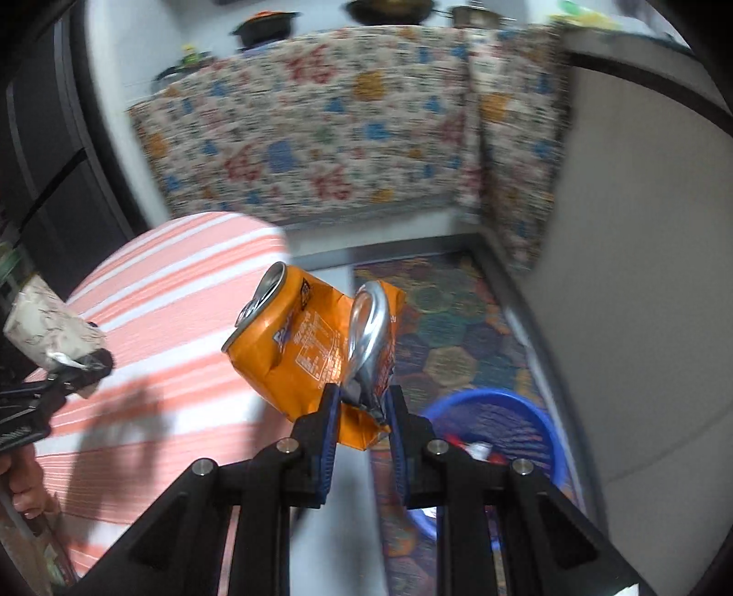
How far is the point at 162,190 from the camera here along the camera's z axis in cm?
64.6

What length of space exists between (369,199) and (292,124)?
31.8 cm

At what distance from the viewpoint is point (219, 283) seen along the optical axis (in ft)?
1.054

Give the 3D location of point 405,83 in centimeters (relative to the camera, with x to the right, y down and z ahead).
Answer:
(11.4, -58.4, 51.9)

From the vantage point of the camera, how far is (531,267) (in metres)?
0.629

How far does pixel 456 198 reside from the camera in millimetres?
758

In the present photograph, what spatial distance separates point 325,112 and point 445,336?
683 mm

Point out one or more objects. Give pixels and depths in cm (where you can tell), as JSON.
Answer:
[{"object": "hexagon-pattern rug", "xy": [449, 330], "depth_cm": 77.8}, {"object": "blue trash basket", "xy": [500, 413], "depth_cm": 43.3}, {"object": "crushed orange soda can", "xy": [303, 353], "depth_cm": 12.6}, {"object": "white cabinet wall", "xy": [632, 275]}, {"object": "table", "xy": [174, 294], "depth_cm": 32.3}, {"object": "patterned cloth", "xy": [321, 124], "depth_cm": 59.0}]

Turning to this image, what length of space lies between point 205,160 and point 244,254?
51.1 centimetres

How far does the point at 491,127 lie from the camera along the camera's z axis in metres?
0.511

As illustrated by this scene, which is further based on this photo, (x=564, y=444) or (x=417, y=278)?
(x=417, y=278)

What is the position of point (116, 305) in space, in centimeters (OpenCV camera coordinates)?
(-39.7, -1.9, 33.4)

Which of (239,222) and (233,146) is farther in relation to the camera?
(233,146)

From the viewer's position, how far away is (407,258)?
1.010 m

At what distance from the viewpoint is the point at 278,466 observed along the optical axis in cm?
6.6

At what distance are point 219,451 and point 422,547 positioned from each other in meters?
0.517

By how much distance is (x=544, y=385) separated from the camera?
0.614 metres
